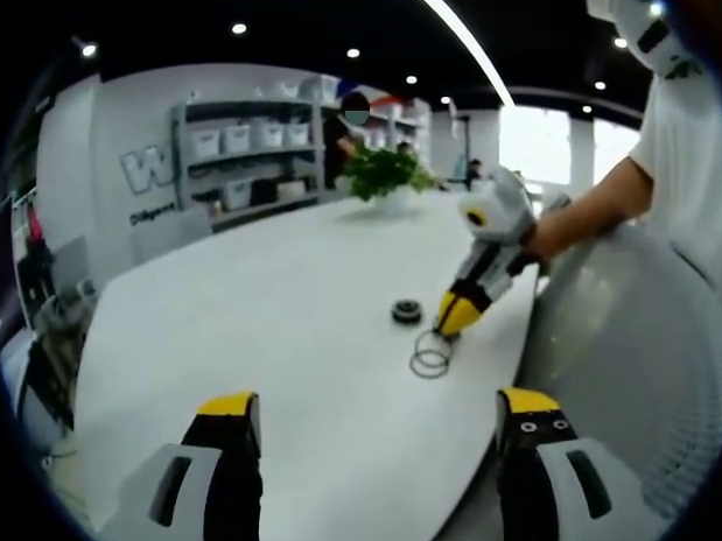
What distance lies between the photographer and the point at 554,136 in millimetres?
3217

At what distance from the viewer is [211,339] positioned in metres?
0.320

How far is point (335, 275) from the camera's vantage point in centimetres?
49.6

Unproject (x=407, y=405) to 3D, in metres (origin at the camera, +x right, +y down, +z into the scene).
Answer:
(0.044, 0.130, 0.213)

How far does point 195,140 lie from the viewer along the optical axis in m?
1.522

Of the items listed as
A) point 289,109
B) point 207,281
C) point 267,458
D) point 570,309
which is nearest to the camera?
point 267,458

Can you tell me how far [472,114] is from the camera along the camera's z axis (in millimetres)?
4213

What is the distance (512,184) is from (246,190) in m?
2.452

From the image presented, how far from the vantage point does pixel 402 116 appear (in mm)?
3582

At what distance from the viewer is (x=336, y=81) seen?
243.3 cm

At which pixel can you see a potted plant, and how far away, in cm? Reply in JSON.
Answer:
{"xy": [384, 174], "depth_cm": 90.0}

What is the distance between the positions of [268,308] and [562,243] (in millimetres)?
456

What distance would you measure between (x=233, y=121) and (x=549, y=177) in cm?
525.3

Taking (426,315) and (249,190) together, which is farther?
(249,190)

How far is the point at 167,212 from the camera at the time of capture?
1.878 m

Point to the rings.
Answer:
[432, 357]

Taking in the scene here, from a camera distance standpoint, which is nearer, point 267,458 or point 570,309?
point 267,458

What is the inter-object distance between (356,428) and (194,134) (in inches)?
90.17

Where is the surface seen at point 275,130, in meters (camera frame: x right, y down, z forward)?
(-0.833, -1.361, 2.031)
